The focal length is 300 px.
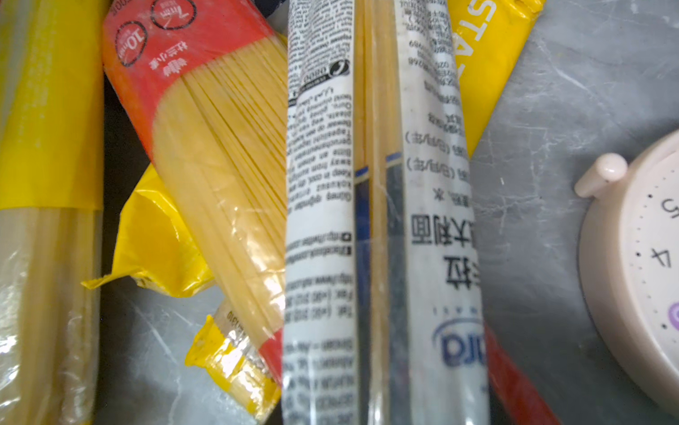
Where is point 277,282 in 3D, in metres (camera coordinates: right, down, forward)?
(-0.022, 0.024, 0.122)

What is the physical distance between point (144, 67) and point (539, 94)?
8.28 inches

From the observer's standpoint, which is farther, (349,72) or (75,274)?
(75,274)

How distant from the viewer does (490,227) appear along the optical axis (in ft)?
0.506

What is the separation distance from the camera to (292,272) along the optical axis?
0.072 meters

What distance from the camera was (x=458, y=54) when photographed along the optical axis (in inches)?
6.11

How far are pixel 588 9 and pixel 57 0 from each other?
0.307 metres

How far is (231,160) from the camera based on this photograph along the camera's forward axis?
13.4 cm

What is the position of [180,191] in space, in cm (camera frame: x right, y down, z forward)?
(-6.8, -0.9, 14.4)

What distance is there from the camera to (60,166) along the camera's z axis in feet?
0.541

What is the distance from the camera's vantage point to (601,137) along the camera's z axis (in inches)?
5.75

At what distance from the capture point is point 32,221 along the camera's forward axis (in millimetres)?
160

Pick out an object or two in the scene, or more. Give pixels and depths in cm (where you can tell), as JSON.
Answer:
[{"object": "red-banded bag", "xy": [183, 31], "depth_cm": 14.8}, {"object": "dark blue band", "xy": [364, 225]}]

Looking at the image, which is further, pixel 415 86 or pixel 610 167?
pixel 610 167

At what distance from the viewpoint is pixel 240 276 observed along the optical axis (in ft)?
0.424

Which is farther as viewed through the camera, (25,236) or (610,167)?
(25,236)

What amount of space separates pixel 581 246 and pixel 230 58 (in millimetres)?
188

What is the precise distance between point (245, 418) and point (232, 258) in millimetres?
90
